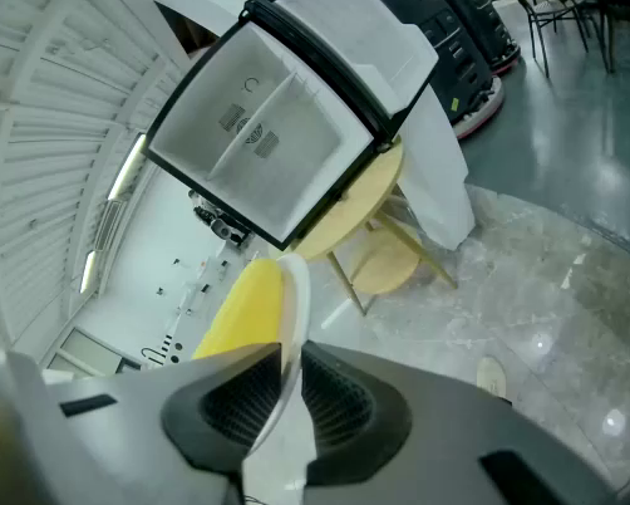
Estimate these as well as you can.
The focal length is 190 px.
### Please tell me the depth of pixel x=417, y=182 as seen from the camera. I need it in cm.
71.9

### I want to know how far pixel x=185, y=372 is from pixel x=132, y=171. I need it in cm.
470.6

### Pixel x=462, y=351 is how far from pixel x=429, y=347 in cm?
14.4

### Tell me whether pixel x=220, y=266 is closer to the camera than pixel x=462, y=351. (yes/no)
no

